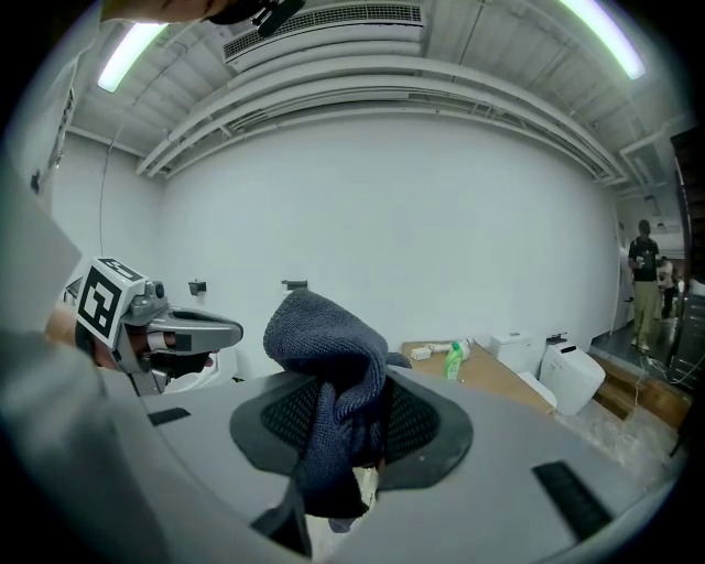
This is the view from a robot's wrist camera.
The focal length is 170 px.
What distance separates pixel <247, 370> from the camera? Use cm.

130.0 cm

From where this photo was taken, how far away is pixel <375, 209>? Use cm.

107.5 cm

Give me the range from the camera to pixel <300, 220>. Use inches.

44.5 in

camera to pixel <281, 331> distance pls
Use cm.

8.3 cm

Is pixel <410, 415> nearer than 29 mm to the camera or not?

no

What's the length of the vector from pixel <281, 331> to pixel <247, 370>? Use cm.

175.5 cm

